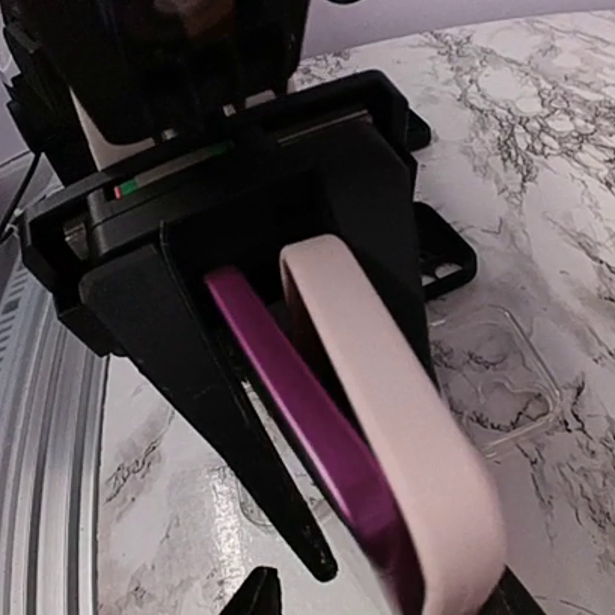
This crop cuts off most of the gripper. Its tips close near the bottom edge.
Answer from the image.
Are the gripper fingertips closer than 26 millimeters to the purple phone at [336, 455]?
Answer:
nope
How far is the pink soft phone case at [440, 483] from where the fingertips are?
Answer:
4.1 centimeters from the fingertips.
